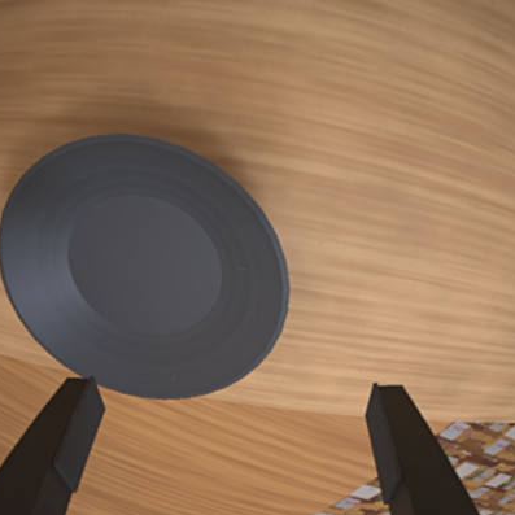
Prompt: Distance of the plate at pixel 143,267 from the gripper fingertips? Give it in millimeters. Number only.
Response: 102

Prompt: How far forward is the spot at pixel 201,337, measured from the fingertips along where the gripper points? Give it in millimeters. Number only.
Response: 85

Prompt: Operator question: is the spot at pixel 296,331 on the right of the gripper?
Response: yep

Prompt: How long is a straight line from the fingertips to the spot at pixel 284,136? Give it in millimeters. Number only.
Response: 108

